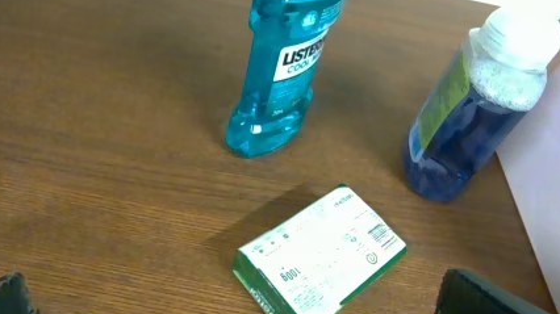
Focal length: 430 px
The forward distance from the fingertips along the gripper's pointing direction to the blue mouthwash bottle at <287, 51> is 7.1 in.
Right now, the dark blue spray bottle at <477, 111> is 8.8 in from the gripper tips.
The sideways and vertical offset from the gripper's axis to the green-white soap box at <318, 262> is 1.7 in right and 3.4 in down.
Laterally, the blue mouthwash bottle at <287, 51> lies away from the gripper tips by 1.1 in right.
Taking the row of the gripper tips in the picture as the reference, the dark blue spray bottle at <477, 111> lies above it.
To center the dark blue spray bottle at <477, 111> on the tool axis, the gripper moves 5.7 in right and 0.9 in down.
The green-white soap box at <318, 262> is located 5.7 in from the end effector's fingertips.
